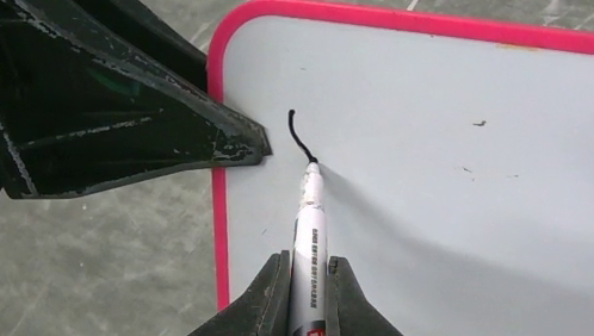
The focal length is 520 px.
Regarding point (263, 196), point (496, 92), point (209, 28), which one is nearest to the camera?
point (496, 92)

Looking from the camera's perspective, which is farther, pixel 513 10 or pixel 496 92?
pixel 513 10

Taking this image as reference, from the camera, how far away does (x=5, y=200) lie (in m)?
0.432

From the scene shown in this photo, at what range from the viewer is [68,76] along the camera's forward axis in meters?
0.167

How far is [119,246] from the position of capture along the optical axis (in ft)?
1.287

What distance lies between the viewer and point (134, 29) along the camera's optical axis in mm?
183

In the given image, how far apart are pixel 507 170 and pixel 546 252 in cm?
3.3

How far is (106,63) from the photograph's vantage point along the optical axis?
0.531ft

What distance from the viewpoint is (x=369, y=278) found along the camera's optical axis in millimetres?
200

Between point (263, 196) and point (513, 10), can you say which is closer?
point (263, 196)

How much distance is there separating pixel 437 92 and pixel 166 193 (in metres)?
0.272

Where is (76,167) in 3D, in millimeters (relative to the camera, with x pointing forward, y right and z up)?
(187, -77, 0)

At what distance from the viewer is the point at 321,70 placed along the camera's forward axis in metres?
0.180

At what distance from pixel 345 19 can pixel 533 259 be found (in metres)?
0.106

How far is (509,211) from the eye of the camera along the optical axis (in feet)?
0.571

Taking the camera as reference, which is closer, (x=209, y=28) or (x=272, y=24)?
(x=272, y=24)

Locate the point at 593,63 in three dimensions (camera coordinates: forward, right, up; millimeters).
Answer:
(155, 91, 32)

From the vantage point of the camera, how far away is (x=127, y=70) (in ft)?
0.544

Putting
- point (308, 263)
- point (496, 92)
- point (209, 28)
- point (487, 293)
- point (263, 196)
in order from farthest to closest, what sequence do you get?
point (209, 28) → point (263, 196) → point (487, 293) → point (496, 92) → point (308, 263)

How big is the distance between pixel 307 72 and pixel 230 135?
0.035 metres

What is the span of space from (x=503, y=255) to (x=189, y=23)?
0.341m

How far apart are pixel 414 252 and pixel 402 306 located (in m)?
0.025

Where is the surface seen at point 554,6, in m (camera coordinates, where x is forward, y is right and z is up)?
(0.363, 0.183, 0.115)
